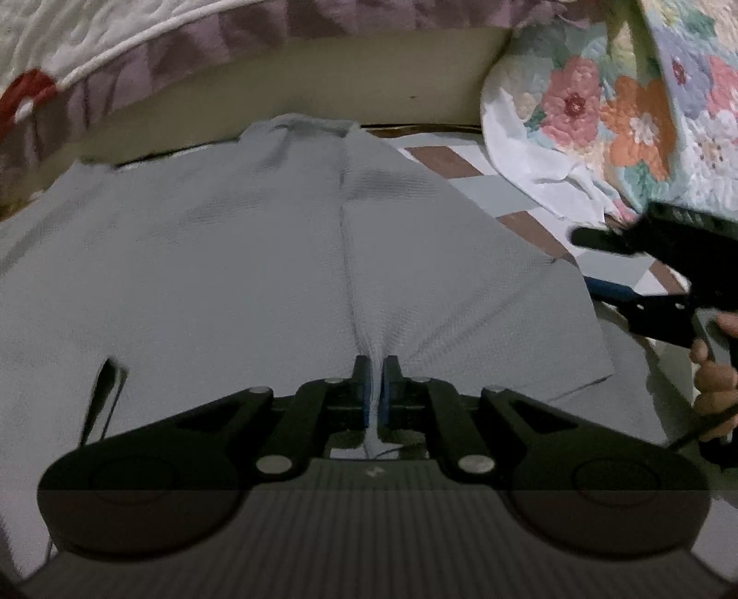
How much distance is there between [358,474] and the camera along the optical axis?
0.06 meters

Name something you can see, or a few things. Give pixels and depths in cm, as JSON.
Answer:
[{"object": "floral quilt", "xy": [614, 106], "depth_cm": 38.6}, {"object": "grey garment", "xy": [222, 258], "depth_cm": 21.3}]

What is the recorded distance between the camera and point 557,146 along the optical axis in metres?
0.43

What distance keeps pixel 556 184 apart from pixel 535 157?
47 mm

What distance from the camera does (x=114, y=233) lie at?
0.692 feet

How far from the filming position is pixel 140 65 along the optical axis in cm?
17.8

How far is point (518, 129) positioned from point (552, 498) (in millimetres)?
450

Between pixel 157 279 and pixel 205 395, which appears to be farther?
pixel 157 279

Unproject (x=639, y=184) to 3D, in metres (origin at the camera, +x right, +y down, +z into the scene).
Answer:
(0.422, -0.163, 0.409)

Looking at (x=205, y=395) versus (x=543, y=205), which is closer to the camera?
(x=205, y=395)

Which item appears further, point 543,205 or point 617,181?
point 617,181

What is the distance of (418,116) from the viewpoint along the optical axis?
0.36 meters

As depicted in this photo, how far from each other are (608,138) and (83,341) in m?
0.67

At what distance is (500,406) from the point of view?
83 mm

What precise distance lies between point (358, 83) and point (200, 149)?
0.16 metres

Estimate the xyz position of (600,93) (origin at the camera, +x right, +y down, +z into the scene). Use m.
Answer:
(0.340, -0.290, 0.372)

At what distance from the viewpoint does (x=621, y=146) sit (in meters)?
0.42

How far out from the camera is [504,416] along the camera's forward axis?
0.250ft
